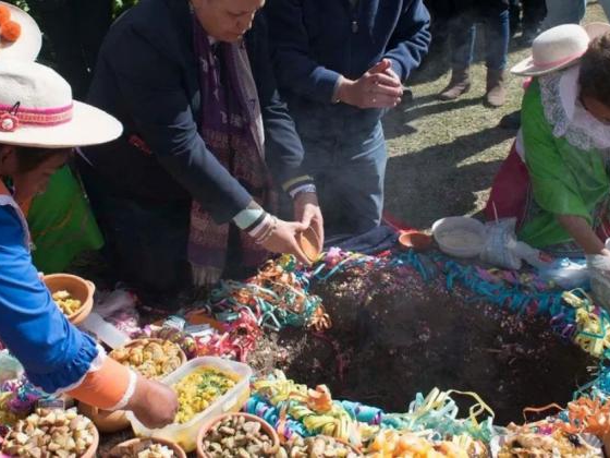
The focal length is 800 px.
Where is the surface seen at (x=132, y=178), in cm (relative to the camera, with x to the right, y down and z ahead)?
(-74, -22, 338)

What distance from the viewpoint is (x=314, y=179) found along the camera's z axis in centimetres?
423

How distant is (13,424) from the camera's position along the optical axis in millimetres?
2750

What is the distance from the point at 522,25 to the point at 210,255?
4899 mm

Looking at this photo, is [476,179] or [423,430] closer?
[423,430]

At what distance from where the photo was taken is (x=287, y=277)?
3598 millimetres

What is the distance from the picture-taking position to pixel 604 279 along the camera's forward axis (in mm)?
3346

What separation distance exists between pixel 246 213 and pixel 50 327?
1.34 meters

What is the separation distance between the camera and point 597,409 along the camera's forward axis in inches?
109

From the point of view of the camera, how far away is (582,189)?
3.62 metres

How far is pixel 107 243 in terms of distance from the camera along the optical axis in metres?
3.72

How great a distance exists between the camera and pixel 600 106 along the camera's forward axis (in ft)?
10.8

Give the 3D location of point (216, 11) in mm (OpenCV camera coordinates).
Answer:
(-320, -784, 2878)

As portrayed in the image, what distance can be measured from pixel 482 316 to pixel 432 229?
546mm

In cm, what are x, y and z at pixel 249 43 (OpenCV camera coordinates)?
(-23, -78, 334)

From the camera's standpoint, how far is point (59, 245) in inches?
139

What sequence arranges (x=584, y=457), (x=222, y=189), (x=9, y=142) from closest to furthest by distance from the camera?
1. (x=9, y=142)
2. (x=584, y=457)
3. (x=222, y=189)

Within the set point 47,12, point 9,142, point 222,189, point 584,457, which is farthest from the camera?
point 47,12

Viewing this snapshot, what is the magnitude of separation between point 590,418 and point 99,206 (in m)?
2.19

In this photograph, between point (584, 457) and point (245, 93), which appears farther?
point (245, 93)

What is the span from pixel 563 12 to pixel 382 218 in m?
2.23

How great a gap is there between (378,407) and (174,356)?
100 cm

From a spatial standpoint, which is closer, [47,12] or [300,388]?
[300,388]
